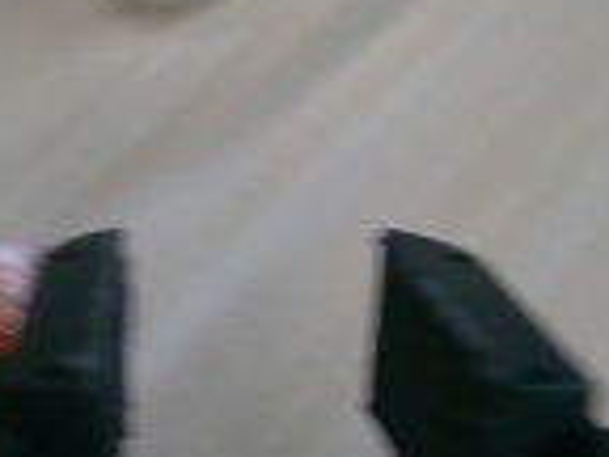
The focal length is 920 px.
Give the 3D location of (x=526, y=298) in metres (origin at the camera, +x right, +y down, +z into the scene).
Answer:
(0.040, 0.013, 0.175)

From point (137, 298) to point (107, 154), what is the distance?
0.032 meters

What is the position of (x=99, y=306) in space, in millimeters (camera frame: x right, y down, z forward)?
(-20, 7, 86)

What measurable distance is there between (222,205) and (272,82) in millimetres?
32

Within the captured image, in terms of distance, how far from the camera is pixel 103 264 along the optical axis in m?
0.095

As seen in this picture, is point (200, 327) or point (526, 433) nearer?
point (526, 433)

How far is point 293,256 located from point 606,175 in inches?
2.63

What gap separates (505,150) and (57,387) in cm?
13.6

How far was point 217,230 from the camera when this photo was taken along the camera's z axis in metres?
0.171

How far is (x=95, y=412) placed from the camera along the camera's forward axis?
7.5cm

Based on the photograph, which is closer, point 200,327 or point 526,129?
point 200,327

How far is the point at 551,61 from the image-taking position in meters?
0.206

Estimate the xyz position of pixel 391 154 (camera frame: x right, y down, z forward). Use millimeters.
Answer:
(16, -15, 187)

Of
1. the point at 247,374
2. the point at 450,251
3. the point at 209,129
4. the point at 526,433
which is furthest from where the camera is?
the point at 209,129

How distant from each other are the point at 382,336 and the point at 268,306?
65 millimetres

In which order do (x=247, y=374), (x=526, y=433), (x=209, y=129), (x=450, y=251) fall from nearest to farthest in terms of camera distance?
(x=526, y=433) < (x=450, y=251) < (x=247, y=374) < (x=209, y=129)

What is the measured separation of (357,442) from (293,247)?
38 millimetres

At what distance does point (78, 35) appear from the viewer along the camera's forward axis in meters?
0.190

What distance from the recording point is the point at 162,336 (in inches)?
6.24

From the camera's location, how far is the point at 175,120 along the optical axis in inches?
7.20

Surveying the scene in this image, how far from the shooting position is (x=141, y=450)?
0.147m

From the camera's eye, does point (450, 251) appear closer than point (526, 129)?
Yes

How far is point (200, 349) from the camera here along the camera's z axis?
15.9cm
